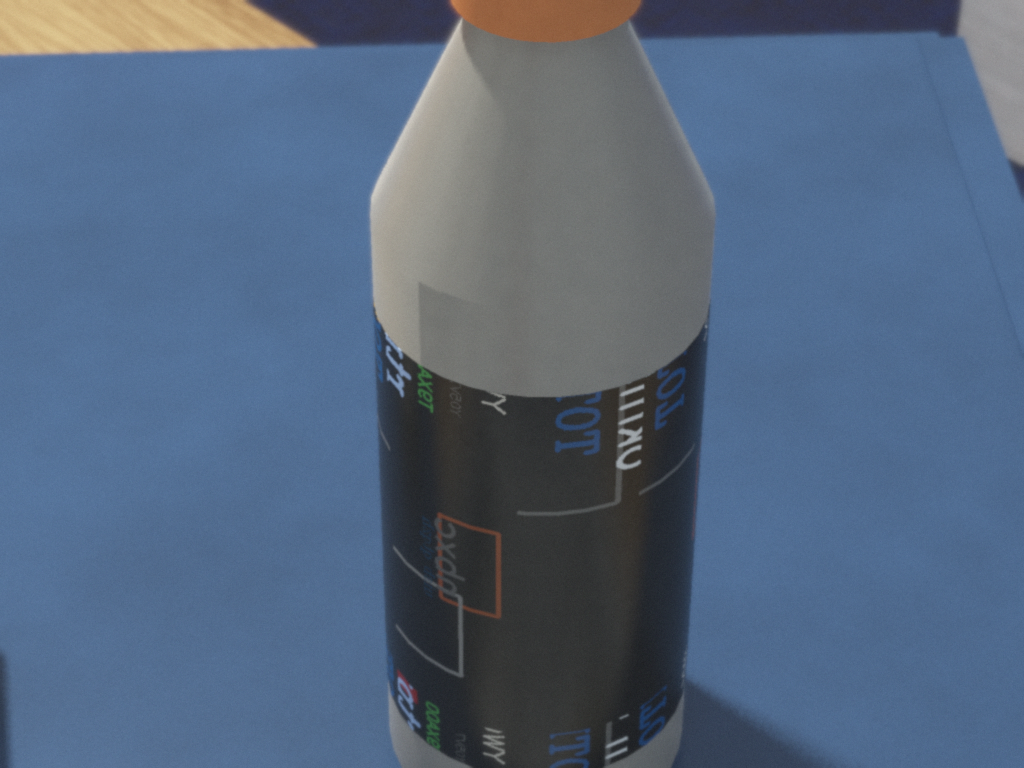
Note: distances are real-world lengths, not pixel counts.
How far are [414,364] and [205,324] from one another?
187 mm

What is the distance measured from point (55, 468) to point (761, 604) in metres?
0.16

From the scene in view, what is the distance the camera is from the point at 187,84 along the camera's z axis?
675 millimetres

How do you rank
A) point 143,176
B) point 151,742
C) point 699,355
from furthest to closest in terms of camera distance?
point 143,176, point 151,742, point 699,355

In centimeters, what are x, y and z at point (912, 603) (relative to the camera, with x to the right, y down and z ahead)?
(8.2, 4.5, 52.3)

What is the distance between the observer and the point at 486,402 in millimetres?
411

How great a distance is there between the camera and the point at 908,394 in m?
0.57

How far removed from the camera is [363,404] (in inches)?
22.51

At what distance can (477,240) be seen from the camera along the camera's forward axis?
1.303 feet

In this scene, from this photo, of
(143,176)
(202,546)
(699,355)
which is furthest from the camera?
(143,176)

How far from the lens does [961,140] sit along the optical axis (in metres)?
0.65

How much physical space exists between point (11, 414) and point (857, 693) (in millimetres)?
199

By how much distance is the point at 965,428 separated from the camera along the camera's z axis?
566mm

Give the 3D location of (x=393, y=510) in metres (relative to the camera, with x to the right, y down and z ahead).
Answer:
(-0.021, 0.022, 0.445)

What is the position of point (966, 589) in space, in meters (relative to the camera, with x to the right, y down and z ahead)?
(0.094, 0.042, 0.526)

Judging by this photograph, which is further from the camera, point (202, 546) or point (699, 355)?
point (202, 546)

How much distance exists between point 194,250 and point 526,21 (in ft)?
0.82

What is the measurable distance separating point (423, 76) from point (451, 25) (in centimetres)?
211.3

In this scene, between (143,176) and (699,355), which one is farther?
(143,176)

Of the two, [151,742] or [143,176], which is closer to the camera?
[151,742]

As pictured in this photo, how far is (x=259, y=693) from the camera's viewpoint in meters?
0.50

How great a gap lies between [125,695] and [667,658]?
112mm

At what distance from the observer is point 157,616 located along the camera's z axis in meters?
0.52
